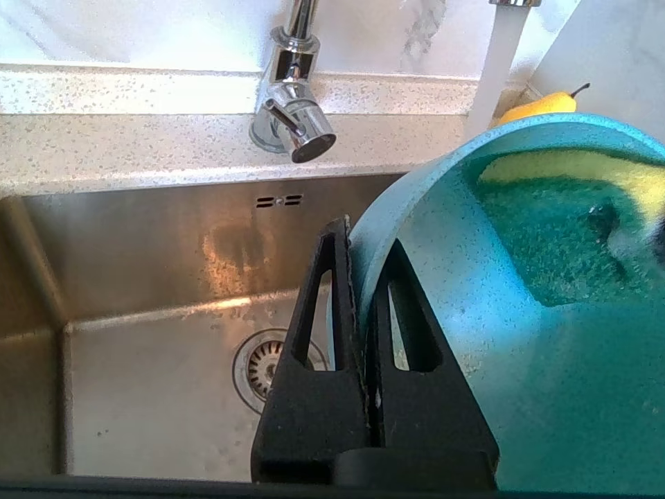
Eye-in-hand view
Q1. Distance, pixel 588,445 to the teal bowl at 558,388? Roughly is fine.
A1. 2 cm

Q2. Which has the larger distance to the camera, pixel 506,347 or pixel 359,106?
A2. pixel 359,106

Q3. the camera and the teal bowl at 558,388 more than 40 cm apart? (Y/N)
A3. N

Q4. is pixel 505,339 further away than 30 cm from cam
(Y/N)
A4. N

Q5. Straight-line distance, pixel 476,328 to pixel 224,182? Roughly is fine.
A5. 31 cm

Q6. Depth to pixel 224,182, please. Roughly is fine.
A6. 43 cm

